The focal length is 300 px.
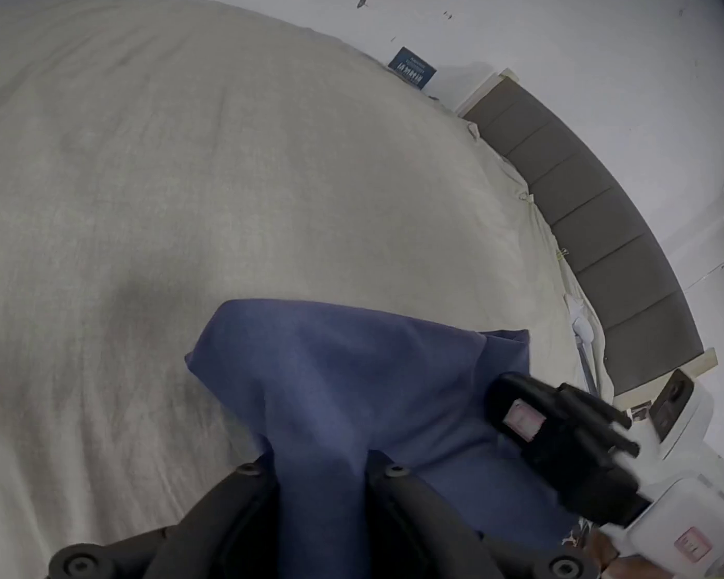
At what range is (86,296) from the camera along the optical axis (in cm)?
8.8

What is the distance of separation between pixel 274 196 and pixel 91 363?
0.488 ft

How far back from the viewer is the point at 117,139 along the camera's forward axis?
0.13 meters

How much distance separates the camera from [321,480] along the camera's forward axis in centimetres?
8.3

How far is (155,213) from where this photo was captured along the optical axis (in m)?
0.13

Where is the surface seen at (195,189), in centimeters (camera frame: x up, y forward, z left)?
(6.3, 15.1, 9.6)

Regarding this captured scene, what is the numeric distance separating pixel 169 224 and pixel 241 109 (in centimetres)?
15.1

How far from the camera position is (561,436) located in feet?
0.43

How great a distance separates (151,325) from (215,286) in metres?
0.04

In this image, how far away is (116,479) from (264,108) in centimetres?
29.6

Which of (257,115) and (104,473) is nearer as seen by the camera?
(104,473)

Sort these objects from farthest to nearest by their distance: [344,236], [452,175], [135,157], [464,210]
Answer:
[452,175]
[464,210]
[344,236]
[135,157]

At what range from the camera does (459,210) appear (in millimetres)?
389

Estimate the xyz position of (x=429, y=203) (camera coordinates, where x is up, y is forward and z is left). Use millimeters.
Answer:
(102, 335, -81)

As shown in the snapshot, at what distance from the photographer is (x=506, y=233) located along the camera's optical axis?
1.587 ft

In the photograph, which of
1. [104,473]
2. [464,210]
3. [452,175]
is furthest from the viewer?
[452,175]

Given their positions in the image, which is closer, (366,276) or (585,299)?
(366,276)

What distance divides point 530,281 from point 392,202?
32.1 cm

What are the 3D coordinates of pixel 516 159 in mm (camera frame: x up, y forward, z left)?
(441, 852, -519)

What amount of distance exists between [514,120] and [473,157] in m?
0.48

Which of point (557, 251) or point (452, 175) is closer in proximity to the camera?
point (452, 175)

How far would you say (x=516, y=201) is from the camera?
0.69 metres

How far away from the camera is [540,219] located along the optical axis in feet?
2.38
